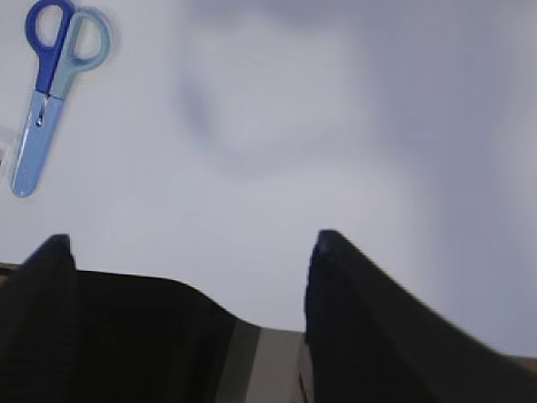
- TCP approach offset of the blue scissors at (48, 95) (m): 0.207
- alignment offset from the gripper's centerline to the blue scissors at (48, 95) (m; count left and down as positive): (0.077, 0.044)
